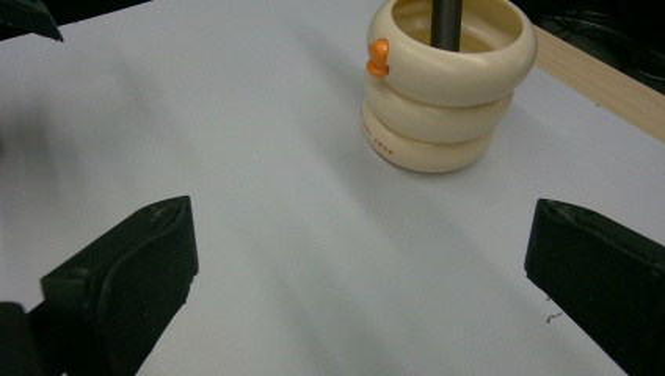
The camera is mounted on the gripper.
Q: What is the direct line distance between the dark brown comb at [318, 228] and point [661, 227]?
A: I can't find the dark brown comb in this picture.
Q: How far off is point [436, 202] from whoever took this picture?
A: I'd estimate 24.3 cm.
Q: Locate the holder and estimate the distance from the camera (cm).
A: [447, 86], 18.8 cm
